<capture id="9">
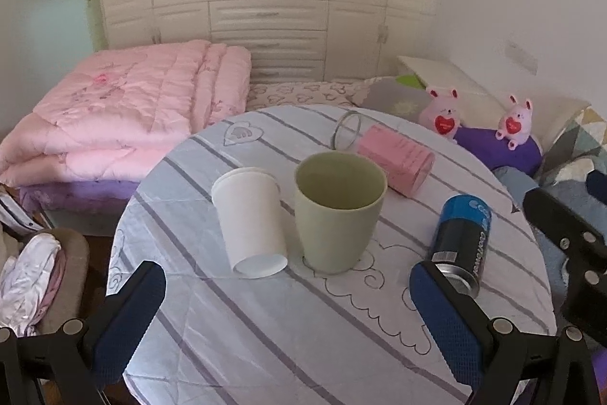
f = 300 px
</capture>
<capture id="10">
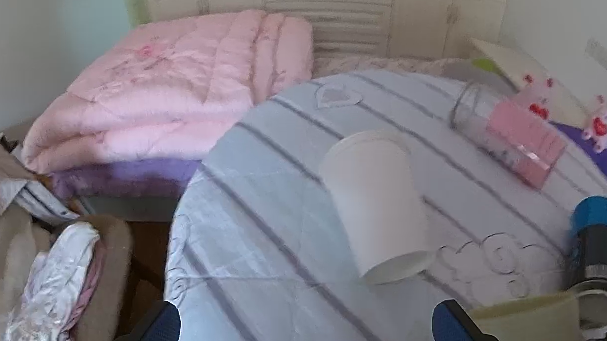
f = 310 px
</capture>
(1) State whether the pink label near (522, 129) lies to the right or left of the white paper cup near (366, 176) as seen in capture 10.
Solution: right
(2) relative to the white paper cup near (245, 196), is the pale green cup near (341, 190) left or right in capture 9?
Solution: right
